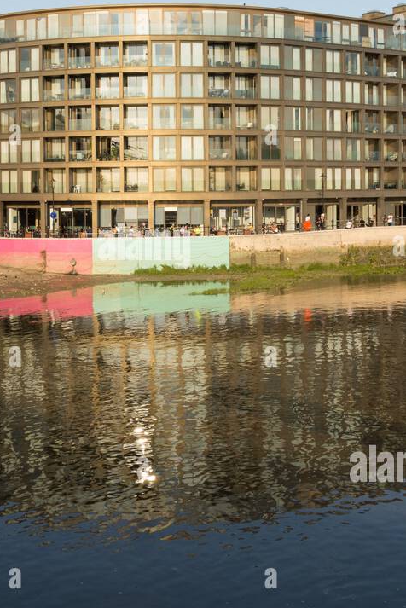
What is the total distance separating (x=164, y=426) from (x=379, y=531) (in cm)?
1058

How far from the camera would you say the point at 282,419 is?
106 ft

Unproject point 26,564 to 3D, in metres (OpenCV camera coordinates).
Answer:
(-3.65, 5.36, 20.23)

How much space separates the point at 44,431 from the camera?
30583mm

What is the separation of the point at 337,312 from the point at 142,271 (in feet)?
74.6

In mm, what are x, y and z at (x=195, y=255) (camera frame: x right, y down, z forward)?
(-600, -3903, 79364)

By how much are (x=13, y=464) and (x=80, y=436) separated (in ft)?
11.0

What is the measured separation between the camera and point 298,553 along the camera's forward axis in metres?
20.7

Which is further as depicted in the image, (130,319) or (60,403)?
(130,319)

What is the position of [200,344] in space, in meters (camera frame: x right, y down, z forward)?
(-0.16, 1.96, 47.27)

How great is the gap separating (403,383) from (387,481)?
12.6 m

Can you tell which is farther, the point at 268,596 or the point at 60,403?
the point at 60,403

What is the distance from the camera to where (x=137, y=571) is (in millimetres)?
19805

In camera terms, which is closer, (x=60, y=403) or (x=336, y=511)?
(x=336, y=511)

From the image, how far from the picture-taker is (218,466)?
88.2 feet

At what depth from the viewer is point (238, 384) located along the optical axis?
124 feet

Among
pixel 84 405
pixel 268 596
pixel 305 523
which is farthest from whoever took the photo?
pixel 84 405

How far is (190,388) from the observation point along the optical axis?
3723 cm

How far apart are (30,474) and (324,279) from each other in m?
56.6

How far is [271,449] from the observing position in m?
28.5

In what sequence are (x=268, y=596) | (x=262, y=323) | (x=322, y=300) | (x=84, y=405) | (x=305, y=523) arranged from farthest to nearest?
(x=322, y=300) → (x=262, y=323) → (x=84, y=405) → (x=305, y=523) → (x=268, y=596)

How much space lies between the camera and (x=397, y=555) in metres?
20.7

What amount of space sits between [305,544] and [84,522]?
5.07 m
